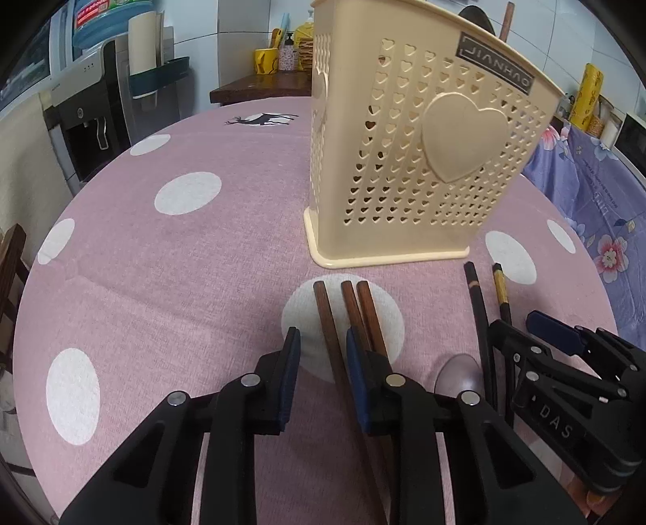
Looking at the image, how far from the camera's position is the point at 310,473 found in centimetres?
8.7

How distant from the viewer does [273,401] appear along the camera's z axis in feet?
0.212

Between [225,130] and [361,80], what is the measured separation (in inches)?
11.78

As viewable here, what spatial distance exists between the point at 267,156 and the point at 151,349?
8.61 inches

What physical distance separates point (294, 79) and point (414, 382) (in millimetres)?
789

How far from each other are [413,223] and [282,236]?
89 millimetres

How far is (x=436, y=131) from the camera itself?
0.289ft

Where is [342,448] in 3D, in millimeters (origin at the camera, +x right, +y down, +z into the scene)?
(9, 85, 95)

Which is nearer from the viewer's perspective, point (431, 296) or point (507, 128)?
point (507, 128)

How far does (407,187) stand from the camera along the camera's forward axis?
0.118 m

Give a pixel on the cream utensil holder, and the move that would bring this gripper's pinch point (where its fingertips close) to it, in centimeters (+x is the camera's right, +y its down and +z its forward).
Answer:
(416, 162), offset (4.4, -8.6, -2.7)

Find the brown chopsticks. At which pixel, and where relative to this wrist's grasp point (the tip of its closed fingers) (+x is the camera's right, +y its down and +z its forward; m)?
(351, 315), offset (0.016, -0.010, 0.006)

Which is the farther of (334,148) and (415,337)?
(415,337)

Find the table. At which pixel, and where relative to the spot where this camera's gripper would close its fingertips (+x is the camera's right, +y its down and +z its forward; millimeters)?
(182,283), offset (-91, -27, 11)

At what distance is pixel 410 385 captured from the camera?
0.234 ft

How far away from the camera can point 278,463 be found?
3.47 inches

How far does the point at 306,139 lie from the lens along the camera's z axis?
0.279 m

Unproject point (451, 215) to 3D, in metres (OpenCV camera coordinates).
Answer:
(0.081, -0.035, 0.139)

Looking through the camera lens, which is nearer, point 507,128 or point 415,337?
point 507,128

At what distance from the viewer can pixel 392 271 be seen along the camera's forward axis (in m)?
0.163
